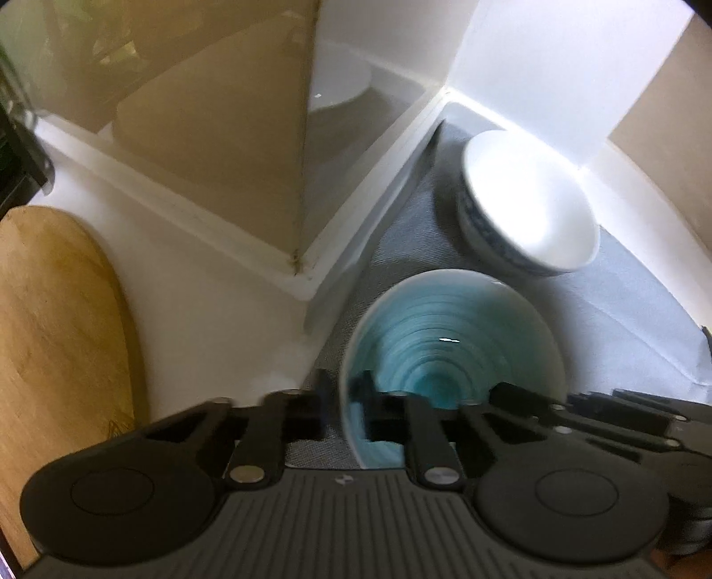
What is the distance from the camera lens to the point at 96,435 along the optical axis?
0.14m

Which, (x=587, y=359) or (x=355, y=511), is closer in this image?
(x=355, y=511)

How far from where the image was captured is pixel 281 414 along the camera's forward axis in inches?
3.53

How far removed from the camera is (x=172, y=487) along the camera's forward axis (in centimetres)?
5.0

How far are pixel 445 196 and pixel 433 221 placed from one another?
0.084 ft

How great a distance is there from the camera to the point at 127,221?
7.94 inches

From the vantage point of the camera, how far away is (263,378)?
0.18 m

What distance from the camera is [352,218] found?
6.82 inches

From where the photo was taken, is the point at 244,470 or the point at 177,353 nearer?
the point at 244,470

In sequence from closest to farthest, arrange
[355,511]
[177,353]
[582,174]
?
[355,511] → [177,353] → [582,174]

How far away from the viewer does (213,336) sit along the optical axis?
7.25 inches

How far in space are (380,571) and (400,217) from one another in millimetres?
206

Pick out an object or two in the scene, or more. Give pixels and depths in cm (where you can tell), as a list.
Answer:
- beige partition (222, 124)
- wooden cutting board (58, 356)
- teal glazed bowl (450, 351): 18.8 cm

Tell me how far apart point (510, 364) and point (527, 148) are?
16.4 cm

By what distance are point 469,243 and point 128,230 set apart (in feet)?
0.81

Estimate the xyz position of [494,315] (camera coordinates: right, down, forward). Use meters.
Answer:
(0.077, 0.007, 0.173)

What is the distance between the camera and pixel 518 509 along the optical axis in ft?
0.15

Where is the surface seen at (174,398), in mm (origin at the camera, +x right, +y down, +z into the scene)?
(-105, 55, 167)
